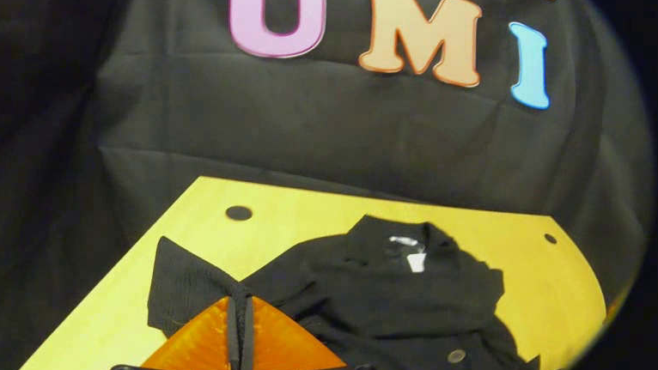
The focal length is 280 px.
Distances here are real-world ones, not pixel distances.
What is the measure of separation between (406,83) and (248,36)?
440 millimetres

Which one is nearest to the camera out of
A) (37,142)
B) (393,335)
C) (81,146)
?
(393,335)

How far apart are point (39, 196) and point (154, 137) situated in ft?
1.346

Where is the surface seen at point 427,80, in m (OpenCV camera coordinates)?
(0.284, -0.304, 0.650)

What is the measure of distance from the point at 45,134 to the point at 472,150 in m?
1.206

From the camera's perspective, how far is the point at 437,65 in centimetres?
63.0

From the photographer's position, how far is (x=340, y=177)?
0.773 m

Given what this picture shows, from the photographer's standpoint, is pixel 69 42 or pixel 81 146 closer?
pixel 69 42

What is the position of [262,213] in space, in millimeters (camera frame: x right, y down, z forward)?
(-125, 62, 504)

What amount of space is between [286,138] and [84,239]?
0.741 metres

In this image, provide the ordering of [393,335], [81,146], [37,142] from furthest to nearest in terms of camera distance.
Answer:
[81,146] > [37,142] > [393,335]

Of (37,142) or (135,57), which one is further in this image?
(135,57)

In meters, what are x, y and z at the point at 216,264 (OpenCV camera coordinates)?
(-0.156, 0.135, 0.354)

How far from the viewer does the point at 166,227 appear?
0.398 meters

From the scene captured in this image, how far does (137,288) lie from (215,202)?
26.8 cm

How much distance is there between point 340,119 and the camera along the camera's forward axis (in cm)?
70.5

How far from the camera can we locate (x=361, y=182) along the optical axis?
0.779 metres

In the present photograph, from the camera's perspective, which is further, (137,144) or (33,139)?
(137,144)

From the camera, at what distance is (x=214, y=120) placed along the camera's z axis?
0.693m

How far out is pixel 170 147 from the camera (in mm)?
707

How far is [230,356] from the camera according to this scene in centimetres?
7.7

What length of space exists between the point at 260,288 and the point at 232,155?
536mm

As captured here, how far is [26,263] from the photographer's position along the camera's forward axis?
1.092ft
